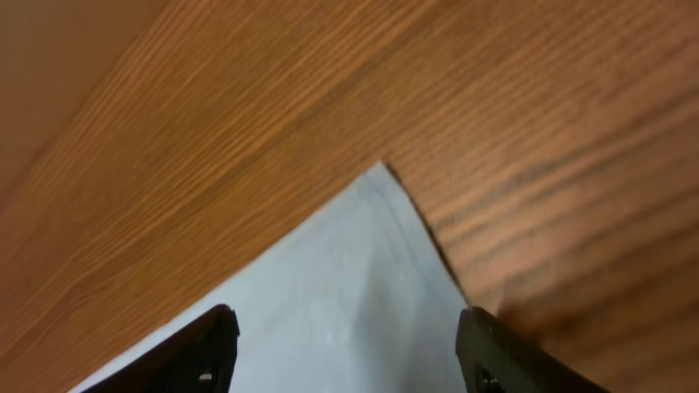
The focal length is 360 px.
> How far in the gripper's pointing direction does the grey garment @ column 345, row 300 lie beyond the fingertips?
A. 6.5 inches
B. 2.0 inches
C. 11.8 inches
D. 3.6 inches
B
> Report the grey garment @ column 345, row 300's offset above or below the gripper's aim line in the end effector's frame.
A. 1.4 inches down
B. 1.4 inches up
A
